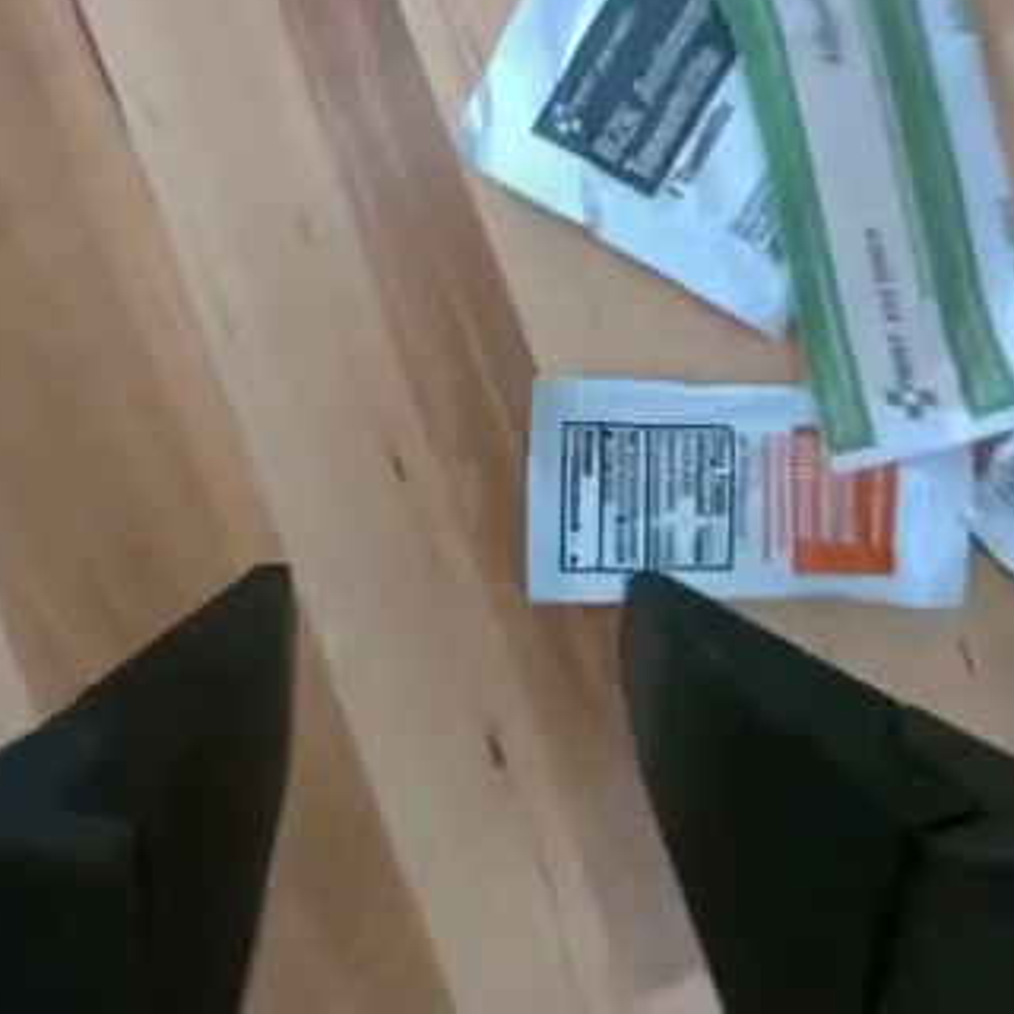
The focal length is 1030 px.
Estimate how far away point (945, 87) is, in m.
0.151
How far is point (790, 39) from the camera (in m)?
0.152
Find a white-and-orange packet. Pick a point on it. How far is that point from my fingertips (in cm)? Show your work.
Where the fingertips would meet: at (482, 631), depth ≈ 11.0 cm
White-and-orange packet: at (743, 492), depth ≈ 15.2 cm
Forward = object depth - fingertip depth = 15.2 - 11.0 = 4.2 cm
Right of the fingertips ≈ 4.3 cm
Down from the fingertips ≈ -1.3 cm
Distance = sqrt(forward^2 + right^2 + down^2) = sqrt(4.2^2 + 4.3^2 + (-1.3)^2) = 6.1 cm
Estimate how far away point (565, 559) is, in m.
0.154
